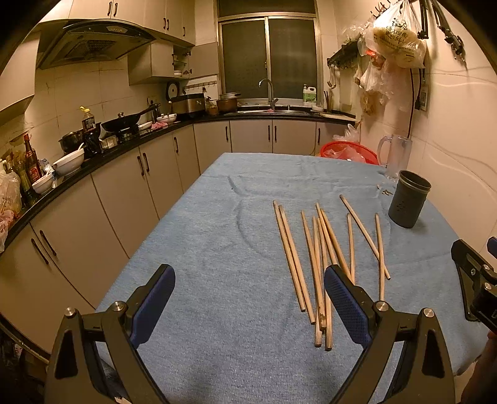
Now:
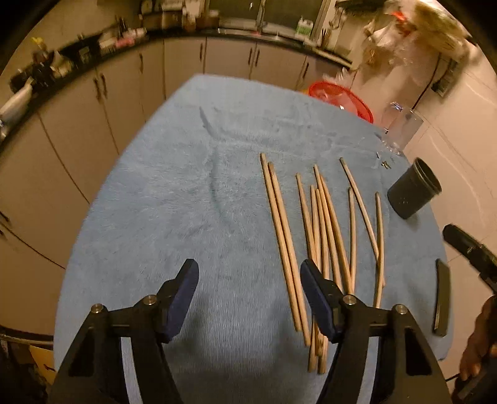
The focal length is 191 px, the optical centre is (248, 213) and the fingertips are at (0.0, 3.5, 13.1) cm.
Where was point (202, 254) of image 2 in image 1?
[229, 260]
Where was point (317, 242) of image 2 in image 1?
[317, 251]
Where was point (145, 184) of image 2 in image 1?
[190, 222]
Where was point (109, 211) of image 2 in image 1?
[163, 237]
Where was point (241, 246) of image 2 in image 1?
[257, 255]
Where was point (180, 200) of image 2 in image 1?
[215, 231]
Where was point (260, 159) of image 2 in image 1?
[273, 204]
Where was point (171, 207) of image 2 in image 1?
[208, 235]
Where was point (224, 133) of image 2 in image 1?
[247, 191]
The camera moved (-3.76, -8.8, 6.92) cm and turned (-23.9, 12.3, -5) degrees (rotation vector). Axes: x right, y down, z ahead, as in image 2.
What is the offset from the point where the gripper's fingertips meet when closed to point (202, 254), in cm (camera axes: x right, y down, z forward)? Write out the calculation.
Same point in image 1: (229, 260)
Lens distortion: small
Without the rotation = (229, 260) rotated by (23.9, -12.3, 5) degrees = (185, 175)
Parallax in y = 175 − 254 = -79 px
Pixels from centre = 175 − 213 = -38 px
Depth = (focal length × move down − pixels from centre × move ahead) / parallax = (191 × (-8.8) − (-38) × 6.92) / (-79) = (-1680.8 − (-262.96)) / (-79) = -1417.84 / (-79) = 17.9 cm
Right of the camera = (x − centre x) × depth / focal length = (202 − 248) × 17.9 / 191 = -4.3 cm
Down from the camera = (y − centre y) × depth / focal length = (254 − 213) × 17.9 / 191 = 3.8 cm
Offset = (right, down, depth) − fingertips = (-4.3, 3.8, 17.9) − (0.0, 3.5, 13.1) = (-4.3, 0.3, 4.8) cm
Is that point where the fingertips would close? no
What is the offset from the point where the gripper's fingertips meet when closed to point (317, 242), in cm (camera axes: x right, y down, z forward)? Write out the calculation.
Same point in image 1: (317, 251)
Lens distortion: small
Without the rotation = (317, 251) rotated by (23.9, -12.3, 5) degrees = (273, 174)
Parallax in y = 174 − 242 = -68 px
Pixels from centre = 174 − 213 = -39 px
Depth = (focal length × move down − pixels from centre × move ahead) / parallax = (191 × (-8.8) − (-39) × 6.92) / (-68) = (-1680.8 − (-269.88)) / (-68) = -1410.92 / (-68) = 20.7 cm
Right of the camera ≈ 7.9 cm
Down from the camera ≈ 3.3 cm
Offset = (right, down, depth) − fingertips = (7.9, 3.3, 20.7) − (0.0, 3.5, 13.1) = (7.9, -0.2, 7.6) cm
Is that point where the fingertips would close? no
